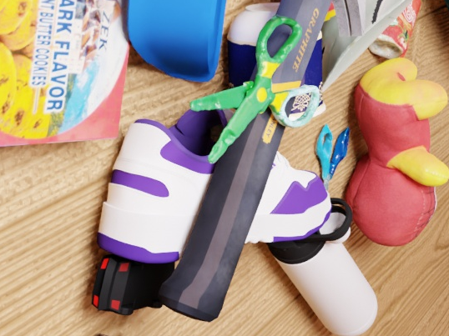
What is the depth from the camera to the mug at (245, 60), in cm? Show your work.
Edges: (247, 6), (319, 115)
Actual size across the line of sight: about 11.5 cm
Size in pixels = sqrt((319 - 247)^2 + (115 - 6)^2) = 131 px
Focal length: about 770 px
Depth = focal length * actual size / size in pixels = 770 * 11.5 / 131 = 67.6 cm
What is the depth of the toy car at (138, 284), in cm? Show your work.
Edges: (95, 275), (170, 275)
Actual size across the line of sight: about 5.6 cm
Size in pixels = 170 - 95 = 75 px
Depth = focal length * actual size / size in pixels = 770 * 5.6 / 75 = 57.5 cm
